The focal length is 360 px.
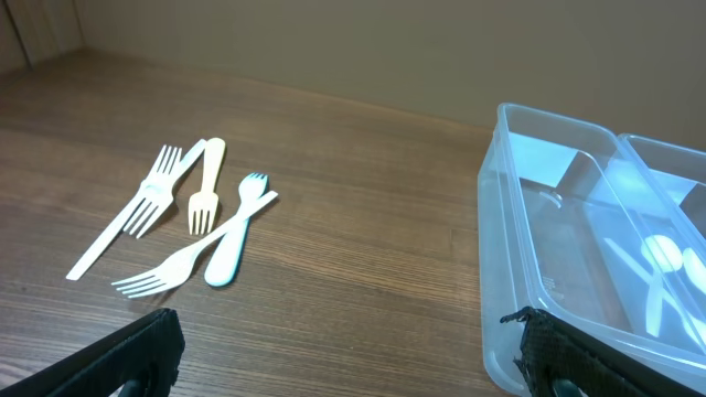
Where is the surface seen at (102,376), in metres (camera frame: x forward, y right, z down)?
(0.067, -0.047, 0.033)

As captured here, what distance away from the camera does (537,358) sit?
3.45 inches

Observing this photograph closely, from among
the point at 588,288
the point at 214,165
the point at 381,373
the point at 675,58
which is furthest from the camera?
the point at 675,58

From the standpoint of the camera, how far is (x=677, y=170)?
40.8cm

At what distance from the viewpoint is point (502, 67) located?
0.545 metres

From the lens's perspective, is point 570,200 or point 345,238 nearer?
point 345,238

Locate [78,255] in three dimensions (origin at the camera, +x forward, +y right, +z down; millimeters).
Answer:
(283, -220, 45)

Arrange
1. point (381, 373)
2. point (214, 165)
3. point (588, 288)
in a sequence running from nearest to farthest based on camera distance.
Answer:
point (381, 373) < point (588, 288) < point (214, 165)

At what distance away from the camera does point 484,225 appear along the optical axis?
36.5 centimetres

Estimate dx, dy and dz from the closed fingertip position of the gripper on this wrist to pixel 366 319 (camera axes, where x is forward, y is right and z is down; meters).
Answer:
(0.184, 0.011, 0.060)

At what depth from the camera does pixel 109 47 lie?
0.622 m

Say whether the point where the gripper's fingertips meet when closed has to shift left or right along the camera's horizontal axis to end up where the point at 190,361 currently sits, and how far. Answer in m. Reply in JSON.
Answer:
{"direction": "left", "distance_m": 0.107}

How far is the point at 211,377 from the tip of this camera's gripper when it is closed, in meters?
0.180

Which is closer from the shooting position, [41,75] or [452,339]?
[452,339]

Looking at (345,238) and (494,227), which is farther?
(345,238)

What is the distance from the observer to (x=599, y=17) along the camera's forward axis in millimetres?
484

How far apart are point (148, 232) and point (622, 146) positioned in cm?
48.4

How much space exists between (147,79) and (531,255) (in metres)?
0.586

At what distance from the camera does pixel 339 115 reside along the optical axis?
0.554 metres

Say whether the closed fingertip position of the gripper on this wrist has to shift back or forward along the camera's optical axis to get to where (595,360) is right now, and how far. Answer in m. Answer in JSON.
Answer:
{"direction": "back", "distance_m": 0.028}

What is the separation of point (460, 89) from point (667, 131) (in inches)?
13.18

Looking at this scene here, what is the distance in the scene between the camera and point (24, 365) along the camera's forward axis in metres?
0.217

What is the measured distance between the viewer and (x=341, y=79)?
0.596 metres

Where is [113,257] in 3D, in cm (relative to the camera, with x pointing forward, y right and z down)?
(28.7, -19.5, 4.7)

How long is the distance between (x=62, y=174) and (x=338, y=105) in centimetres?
37.3

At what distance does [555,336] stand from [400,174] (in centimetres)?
37.5

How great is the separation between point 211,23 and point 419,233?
0.481 meters
